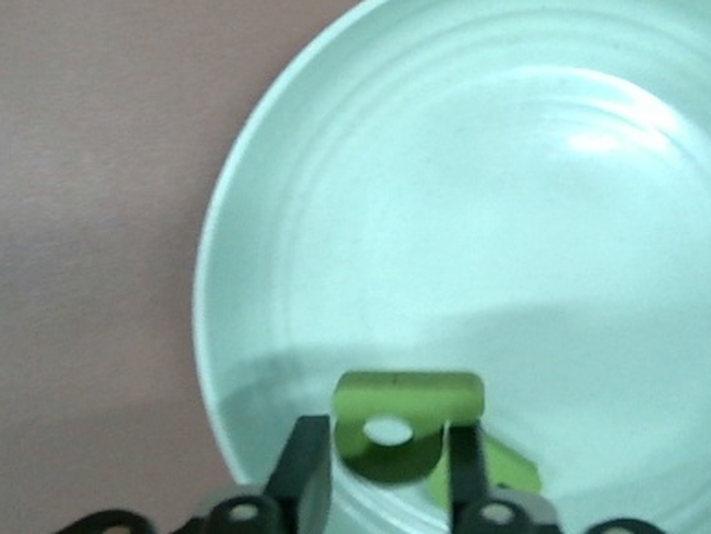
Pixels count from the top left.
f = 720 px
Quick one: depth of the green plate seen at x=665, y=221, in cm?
Around 20.3 centimetres
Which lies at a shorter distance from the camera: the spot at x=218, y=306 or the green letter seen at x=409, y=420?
The green letter seen at x=409, y=420
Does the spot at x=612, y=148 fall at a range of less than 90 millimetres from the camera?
No
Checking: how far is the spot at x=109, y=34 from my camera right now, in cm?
Around 21.1 centimetres
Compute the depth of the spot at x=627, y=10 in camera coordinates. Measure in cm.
Around 18.3 centimetres
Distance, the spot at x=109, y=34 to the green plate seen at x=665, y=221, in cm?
Around 17.2 centimetres
